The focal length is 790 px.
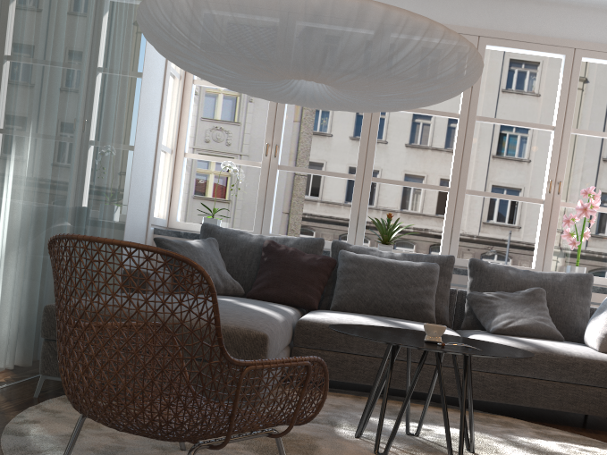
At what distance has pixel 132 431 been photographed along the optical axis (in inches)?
83.4

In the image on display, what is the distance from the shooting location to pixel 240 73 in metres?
3.34

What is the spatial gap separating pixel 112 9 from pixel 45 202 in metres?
1.21

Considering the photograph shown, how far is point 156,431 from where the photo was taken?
2.07 m

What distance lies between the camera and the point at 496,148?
5824 centimetres

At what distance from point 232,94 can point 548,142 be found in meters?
24.6

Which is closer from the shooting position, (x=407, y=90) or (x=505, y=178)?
(x=407, y=90)

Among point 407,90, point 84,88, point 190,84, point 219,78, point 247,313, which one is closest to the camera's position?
point 407,90

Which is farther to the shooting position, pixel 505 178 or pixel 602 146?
pixel 505 178

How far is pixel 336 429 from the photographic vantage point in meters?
3.38

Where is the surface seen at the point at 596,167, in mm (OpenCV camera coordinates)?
(19809, -4069, 53058)

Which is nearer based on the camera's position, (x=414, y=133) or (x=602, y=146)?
(x=602, y=146)

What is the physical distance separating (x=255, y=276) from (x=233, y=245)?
0.27 metres

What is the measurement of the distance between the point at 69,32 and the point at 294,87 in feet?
3.65

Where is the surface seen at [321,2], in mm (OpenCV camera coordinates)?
(64, -758, 2781)

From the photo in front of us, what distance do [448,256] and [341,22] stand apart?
264cm

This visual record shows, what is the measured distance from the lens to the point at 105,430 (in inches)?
114

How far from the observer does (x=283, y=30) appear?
9.48 ft

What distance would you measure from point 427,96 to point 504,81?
57.8m

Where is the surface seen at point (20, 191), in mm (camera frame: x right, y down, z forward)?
(-1210, -146, 3509)

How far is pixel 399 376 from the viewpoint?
4194mm

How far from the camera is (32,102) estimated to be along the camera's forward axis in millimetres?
3552

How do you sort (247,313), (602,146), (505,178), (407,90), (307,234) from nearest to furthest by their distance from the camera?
(407,90)
(247,313)
(602,146)
(505,178)
(307,234)
